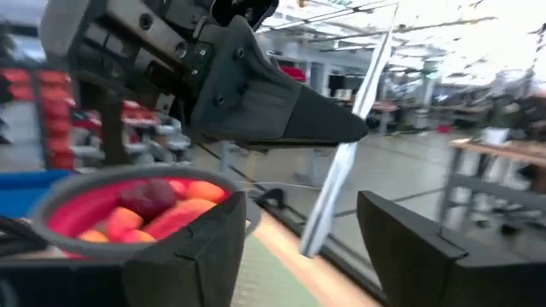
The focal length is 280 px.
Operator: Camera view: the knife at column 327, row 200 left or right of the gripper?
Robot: Right.
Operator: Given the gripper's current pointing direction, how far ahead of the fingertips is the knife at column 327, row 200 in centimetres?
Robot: 2.6 centimetres.
